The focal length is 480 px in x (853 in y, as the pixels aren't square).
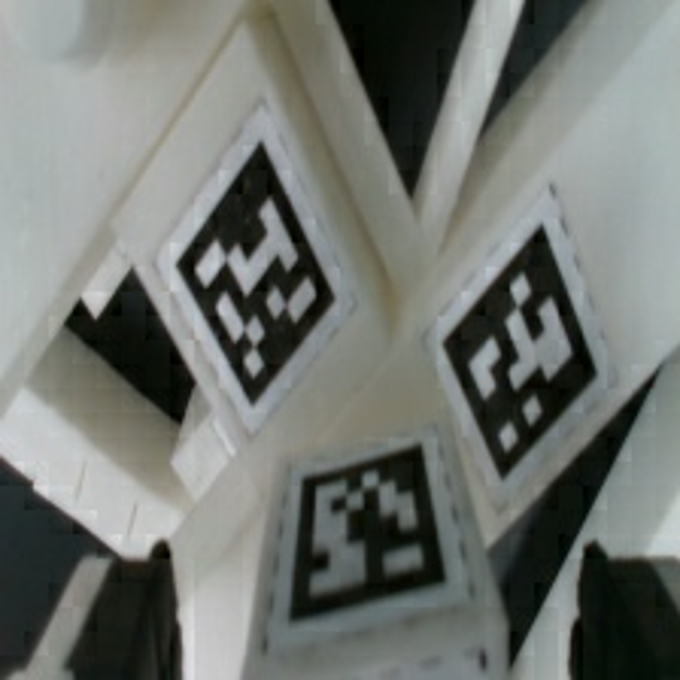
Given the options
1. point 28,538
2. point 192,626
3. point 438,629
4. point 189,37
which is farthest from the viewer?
point 28,538

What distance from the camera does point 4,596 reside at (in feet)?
0.721

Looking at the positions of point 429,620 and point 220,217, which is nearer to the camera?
point 429,620

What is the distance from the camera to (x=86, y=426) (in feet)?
0.598

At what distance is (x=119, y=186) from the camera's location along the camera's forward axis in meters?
0.088

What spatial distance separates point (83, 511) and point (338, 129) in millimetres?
145

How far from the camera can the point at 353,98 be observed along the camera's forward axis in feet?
0.311

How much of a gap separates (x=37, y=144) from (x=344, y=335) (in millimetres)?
59

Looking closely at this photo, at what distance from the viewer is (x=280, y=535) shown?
78 millimetres

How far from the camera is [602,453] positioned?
0.657 feet

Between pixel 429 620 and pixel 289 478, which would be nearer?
pixel 429 620

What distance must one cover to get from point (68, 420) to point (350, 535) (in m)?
0.147

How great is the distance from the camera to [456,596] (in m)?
0.064

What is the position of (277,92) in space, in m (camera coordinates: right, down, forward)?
(-0.012, -0.024, 0.086)

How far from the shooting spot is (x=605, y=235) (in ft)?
0.296

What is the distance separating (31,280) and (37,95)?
0.020 meters

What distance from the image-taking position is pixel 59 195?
3.45 inches

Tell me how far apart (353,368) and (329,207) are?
0.062 ft

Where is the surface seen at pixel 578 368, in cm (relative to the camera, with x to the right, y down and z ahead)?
(4.6, 0.4, 9.6)

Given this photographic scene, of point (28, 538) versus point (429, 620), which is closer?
point (429, 620)

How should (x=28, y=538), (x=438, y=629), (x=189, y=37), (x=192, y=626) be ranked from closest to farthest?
(x=438, y=629)
(x=189, y=37)
(x=192, y=626)
(x=28, y=538)

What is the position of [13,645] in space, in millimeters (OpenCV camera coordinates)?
(-157, 83, 226)

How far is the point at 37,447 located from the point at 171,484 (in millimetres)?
48
